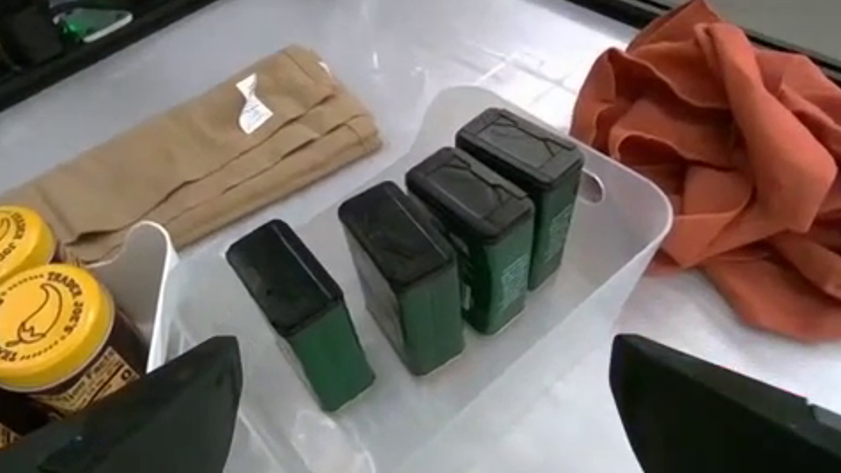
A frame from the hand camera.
left/right shift for the orange cloth at (739,153): 0.183 m right.
lateral correction for the folded tan cloth at (216,144): Left.
end effector advance needed to reach the folded tan cloth at (216,144): 0.336 m.
